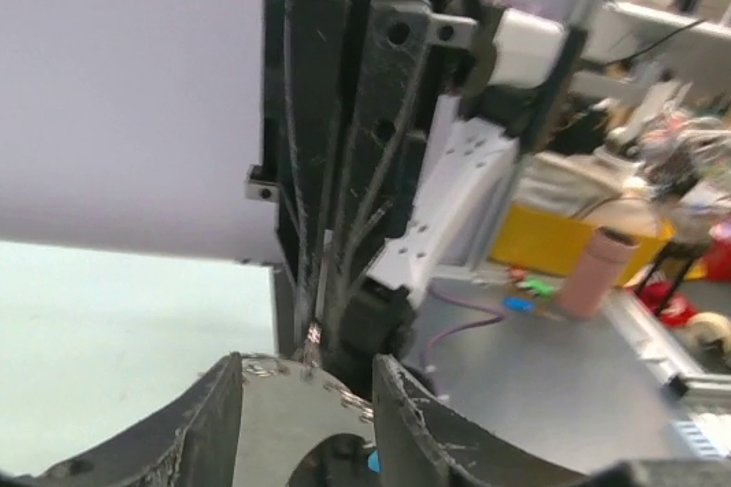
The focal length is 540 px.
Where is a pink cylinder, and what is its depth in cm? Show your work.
Location: (605, 255)
Edges: (571, 315), (619, 232)
Span in the image = √((619 - 571)² + (315 - 232)²) = 96 px
Actual span ≈ 14.3 cm
Depth = focal length · actual span / span in the image = 540 · 14.3 / 96 = 80.4 cm
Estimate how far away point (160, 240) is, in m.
0.830
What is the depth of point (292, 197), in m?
0.209
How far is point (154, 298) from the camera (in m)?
0.684
